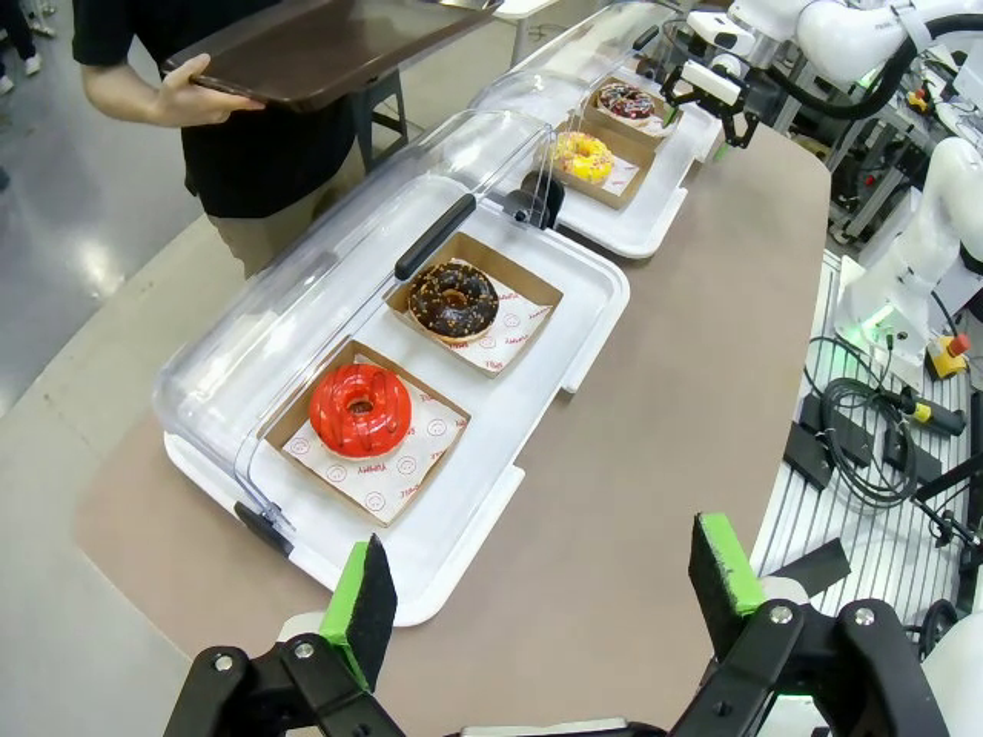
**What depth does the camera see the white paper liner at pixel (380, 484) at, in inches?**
Depth: 19.1 in.

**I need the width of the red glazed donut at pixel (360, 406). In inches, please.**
About 3.6 in, judging by the image.

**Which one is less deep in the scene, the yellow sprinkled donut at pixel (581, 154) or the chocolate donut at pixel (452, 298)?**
It looks like the chocolate donut is nearer.

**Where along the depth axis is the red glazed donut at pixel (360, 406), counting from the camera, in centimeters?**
I'd estimate 49.6 cm.

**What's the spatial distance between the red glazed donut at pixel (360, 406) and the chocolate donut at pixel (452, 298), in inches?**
Somewhere around 5.9 in.

